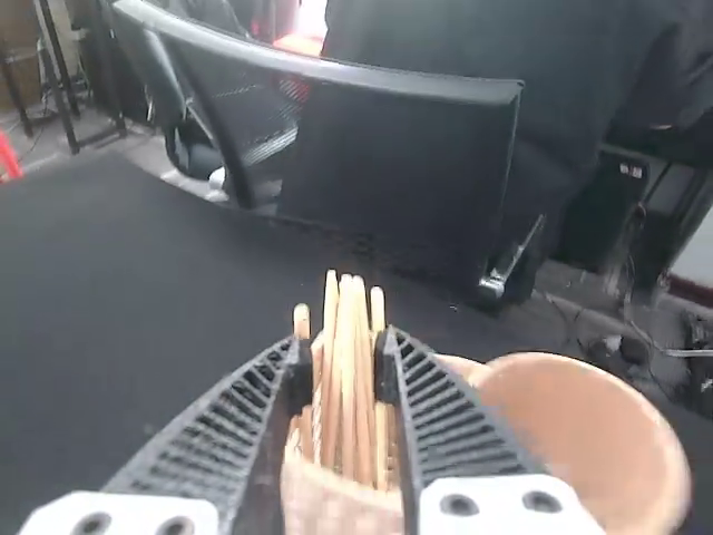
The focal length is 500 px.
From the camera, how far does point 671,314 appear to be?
5.839ft

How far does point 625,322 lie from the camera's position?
1.716 meters

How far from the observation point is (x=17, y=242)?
0.493 metres

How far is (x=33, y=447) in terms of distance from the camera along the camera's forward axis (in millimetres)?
342

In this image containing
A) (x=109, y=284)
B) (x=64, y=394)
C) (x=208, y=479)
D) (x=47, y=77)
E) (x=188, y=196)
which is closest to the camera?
(x=208, y=479)

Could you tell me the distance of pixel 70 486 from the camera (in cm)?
32.4

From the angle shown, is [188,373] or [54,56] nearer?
[188,373]

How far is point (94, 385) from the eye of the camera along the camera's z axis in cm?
38.3

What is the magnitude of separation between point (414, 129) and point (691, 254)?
1.750m

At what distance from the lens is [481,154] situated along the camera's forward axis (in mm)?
509

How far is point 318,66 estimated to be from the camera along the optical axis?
1.577 ft

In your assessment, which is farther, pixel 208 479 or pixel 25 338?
pixel 25 338

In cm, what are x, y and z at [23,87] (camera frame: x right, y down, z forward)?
(-121.0, -64.1, 187.8)

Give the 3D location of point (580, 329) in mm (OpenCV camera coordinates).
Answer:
(762, 228, 1676)

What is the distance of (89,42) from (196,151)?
115.9 cm

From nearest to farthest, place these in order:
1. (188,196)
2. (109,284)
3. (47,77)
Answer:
1. (109,284)
2. (188,196)
3. (47,77)

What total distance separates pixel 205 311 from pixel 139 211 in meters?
0.167

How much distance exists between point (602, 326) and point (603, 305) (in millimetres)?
105

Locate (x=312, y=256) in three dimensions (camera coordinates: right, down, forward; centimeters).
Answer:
(-3.8, -0.3, 50.9)

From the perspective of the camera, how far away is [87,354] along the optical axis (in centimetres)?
40.4

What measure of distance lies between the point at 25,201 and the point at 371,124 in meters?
0.377

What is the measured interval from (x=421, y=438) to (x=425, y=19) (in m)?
0.521
